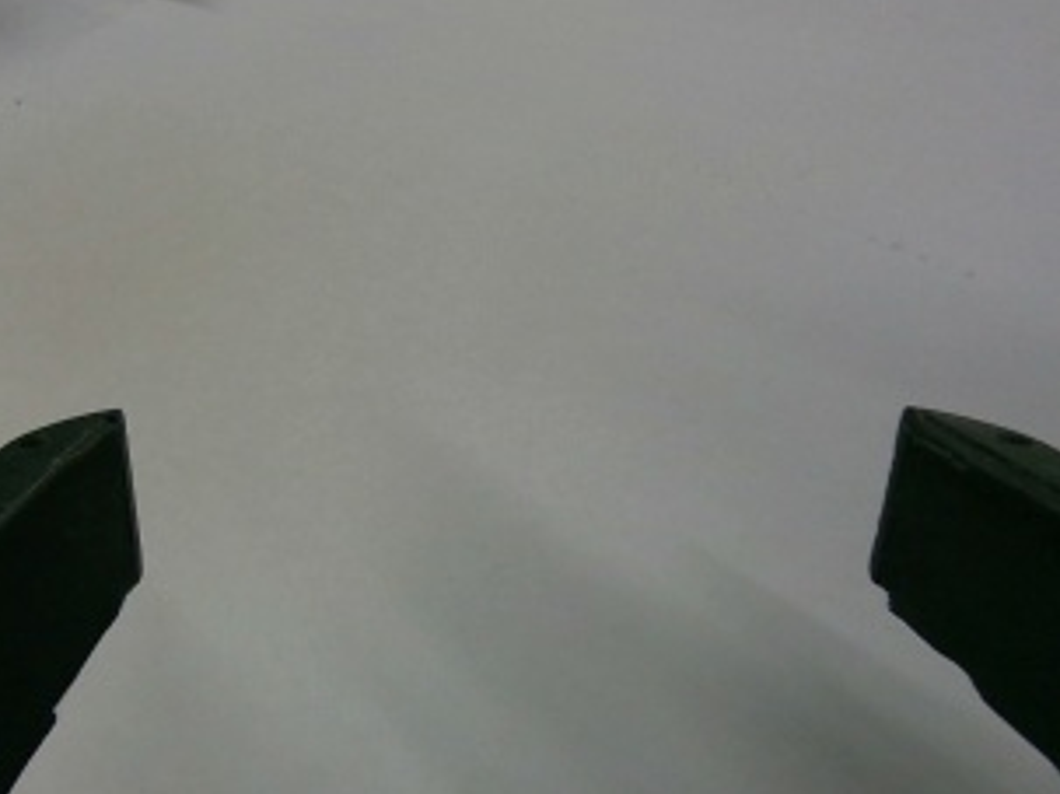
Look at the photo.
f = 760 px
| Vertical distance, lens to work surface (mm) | 131 |
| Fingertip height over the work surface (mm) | 41 |
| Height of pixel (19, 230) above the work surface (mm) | 0 |
